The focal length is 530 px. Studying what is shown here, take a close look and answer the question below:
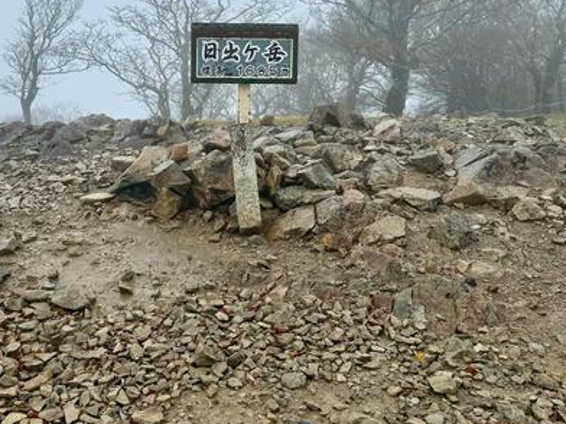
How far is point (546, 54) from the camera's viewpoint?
20477mm

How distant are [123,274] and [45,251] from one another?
43.1 inches

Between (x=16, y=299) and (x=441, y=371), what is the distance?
11.8ft

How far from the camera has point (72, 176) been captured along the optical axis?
290 inches

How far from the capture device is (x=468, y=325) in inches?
185

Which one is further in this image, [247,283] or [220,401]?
[247,283]

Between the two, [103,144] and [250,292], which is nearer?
[250,292]

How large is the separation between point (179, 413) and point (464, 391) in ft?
6.60

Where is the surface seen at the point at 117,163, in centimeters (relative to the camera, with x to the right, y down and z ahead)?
(-244, -71, 752)

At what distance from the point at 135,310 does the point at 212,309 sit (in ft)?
2.24

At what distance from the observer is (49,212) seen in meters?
6.34

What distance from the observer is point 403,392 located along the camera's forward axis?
13.3 feet

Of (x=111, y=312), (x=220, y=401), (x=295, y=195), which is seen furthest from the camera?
(x=295, y=195)

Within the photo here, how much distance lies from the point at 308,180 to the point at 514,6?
1686 centimetres

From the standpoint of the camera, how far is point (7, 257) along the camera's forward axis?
5327 millimetres

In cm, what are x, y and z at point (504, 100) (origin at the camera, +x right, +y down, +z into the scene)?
(783, -408, 1987)

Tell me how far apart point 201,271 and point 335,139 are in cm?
385

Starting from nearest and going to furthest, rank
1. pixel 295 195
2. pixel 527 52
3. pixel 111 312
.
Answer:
1. pixel 111 312
2. pixel 295 195
3. pixel 527 52

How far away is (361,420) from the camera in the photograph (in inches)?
149

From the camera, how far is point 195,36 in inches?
206

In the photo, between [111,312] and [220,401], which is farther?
[111,312]

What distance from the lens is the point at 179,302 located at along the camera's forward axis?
4773 mm

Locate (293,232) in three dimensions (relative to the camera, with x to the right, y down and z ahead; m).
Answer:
(0.09, 0.21, 5.66)
